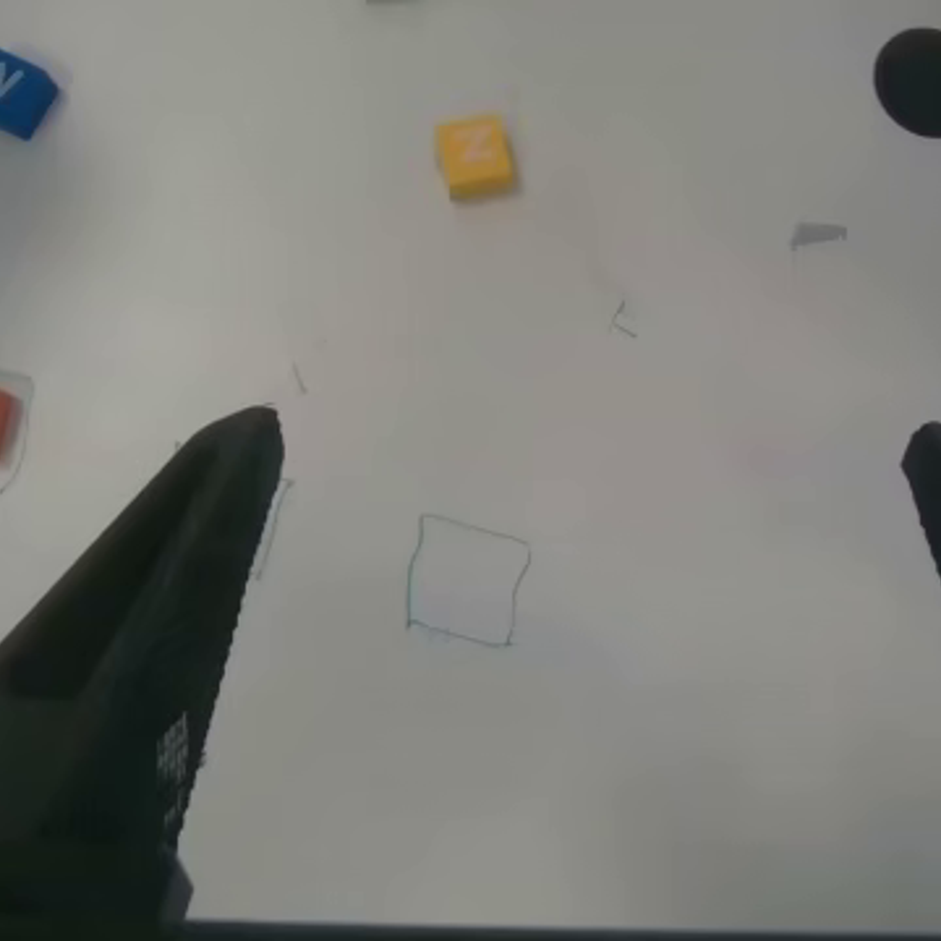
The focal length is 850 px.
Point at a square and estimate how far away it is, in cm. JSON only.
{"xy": [471, 560], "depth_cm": 37.3}
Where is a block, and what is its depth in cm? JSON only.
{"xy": [6, 90], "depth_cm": 36.2}
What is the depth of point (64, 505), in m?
0.36
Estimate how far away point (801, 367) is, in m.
0.40
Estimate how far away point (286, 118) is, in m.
0.39
